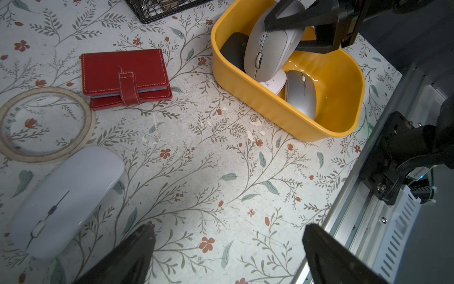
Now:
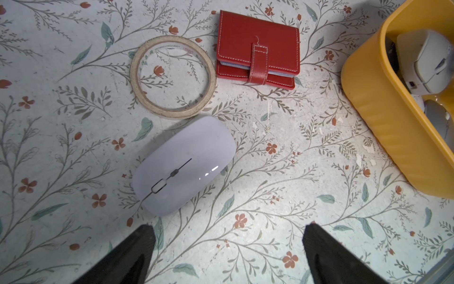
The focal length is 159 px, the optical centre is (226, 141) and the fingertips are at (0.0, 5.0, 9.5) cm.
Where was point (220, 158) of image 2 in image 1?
[103, 179]
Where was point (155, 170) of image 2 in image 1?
[31, 216]
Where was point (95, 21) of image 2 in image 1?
out of view
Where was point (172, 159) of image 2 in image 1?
[48, 199]
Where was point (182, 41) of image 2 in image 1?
[48, 90]
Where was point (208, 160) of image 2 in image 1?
[89, 185]
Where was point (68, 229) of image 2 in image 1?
out of view
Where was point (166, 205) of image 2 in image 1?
[54, 244]
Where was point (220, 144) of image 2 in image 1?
[100, 168]
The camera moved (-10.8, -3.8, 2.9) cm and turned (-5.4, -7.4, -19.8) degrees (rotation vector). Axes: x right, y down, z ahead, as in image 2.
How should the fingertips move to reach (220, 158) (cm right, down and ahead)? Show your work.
In image 1: (103, 179)
Lens distortion: small
With the camera's turn undone = (103, 179) rotated by (5.4, 7.4, 19.8) degrees = (131, 125)
Parallax in x = 131 − 220 = -89 px
Pixels from centre = 131 − 226 = -95 px
Depth = (focal length × move right − pixels from centre × move ahead) ÷ parallax = (159 × (-10.8) − (-95) × 2.9) ÷ (-89) = (-1717.2 − (-275.5)) ÷ (-89) = -1441.7 ÷ (-89) = 16.2 cm
Right of the camera ≈ -0.7 cm
Down from the camera ≈ 1.6 cm
Offset = (right, down, depth) − fingertips = (-0.7, 1.6, 16.2) − (0.0, 5.0, 9.5) = (-0.7, -3.4, 6.7) cm
Between the fingers? no
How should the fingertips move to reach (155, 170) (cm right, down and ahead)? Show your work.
In image 1: (31, 216)
Lens distortion: small
With the camera's turn undone = (31, 216) rotated by (5.4, 7.4, 19.8) degrees = (69, 134)
Parallax in x = 69 − 155 = -86 px
Pixels from centre = 69 − 226 = -157 px
Depth = (focal length × move right − pixels from centre × move ahead) ÷ parallax = (159 × (-10.8) − (-157) × 2.9) ÷ (-86) = (-1717.2 − (-455.3)) ÷ (-86) = -1261.9 ÷ (-86) = 14.7 cm
Right of the camera ≈ -6.6 cm
Down from the camera ≈ 2.5 cm
Offset = (right, down, depth) − fingertips = (-6.6, 2.5, 14.7) − (0.0, 5.0, 9.5) = (-6.6, -2.5, 5.2) cm
Between the fingers? no
